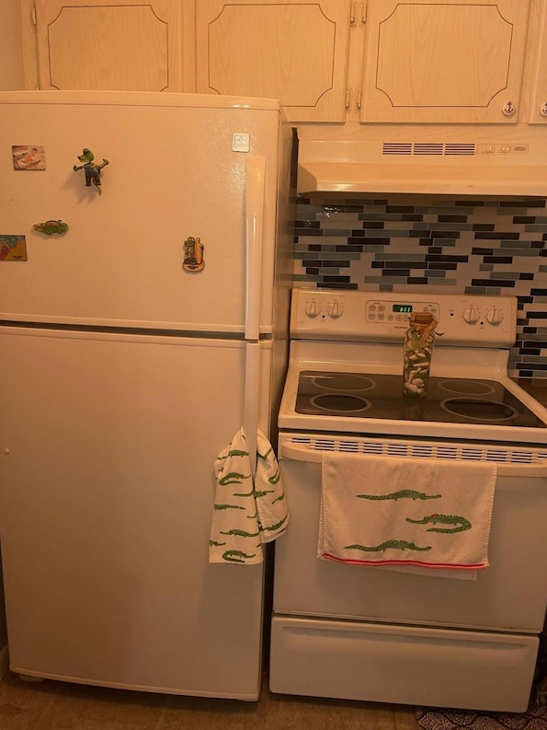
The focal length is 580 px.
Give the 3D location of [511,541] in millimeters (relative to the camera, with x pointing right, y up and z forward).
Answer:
(621, -460, 1496)

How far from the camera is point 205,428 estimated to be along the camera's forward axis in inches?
56.4

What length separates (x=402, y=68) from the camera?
1587mm

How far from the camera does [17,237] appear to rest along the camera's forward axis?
1.39 meters

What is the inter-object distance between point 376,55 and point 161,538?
143cm

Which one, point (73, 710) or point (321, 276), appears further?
point (321, 276)

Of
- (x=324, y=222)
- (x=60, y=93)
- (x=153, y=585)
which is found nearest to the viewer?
(x=60, y=93)

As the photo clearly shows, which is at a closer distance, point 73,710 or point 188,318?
point 188,318

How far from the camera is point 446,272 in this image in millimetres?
2006

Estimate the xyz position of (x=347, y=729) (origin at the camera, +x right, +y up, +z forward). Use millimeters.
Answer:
(207, -1023, 1615)

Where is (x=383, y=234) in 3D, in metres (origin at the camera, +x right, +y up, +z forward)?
(0.38, 0.45, 2.00)

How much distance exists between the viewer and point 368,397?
1.70 m

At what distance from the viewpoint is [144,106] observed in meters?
1.28

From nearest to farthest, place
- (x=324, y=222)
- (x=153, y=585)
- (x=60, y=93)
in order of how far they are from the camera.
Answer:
(x=60, y=93) < (x=153, y=585) < (x=324, y=222)

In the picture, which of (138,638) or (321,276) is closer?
(138,638)

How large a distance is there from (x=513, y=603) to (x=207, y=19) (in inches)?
71.2

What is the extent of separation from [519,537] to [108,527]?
1.08 metres

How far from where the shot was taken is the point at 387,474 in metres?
1.45

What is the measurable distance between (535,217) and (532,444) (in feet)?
2.90

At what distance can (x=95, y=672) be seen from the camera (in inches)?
64.4

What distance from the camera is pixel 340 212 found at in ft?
6.55

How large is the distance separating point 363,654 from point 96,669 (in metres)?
0.76

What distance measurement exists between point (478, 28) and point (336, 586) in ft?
5.12
